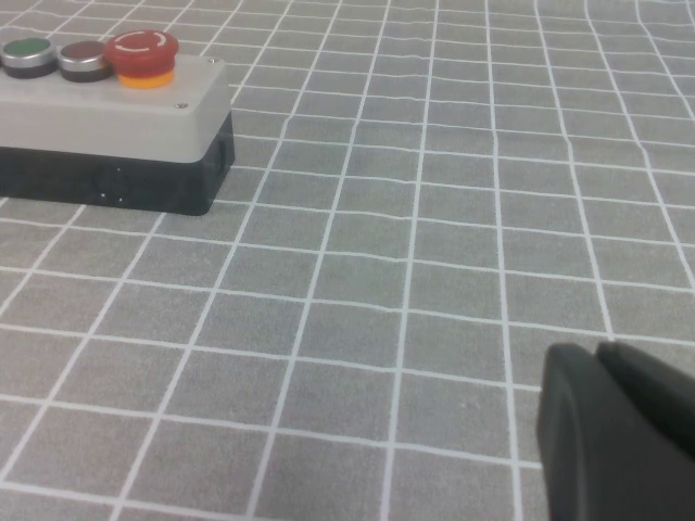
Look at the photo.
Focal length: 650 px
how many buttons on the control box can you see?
There are three buttons in view.
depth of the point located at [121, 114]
343 millimeters
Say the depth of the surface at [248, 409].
274 millimeters
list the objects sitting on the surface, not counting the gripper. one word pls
Controller
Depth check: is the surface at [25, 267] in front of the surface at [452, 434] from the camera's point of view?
no
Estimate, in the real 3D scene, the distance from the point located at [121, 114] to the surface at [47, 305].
105 millimeters
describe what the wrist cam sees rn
A grey surface with a grid of white lines fills most of the view. A grey and black control box with a row of buttons, including a red emergency stop, sits at the upper left. A dark gripper part pokes in at the lower right.
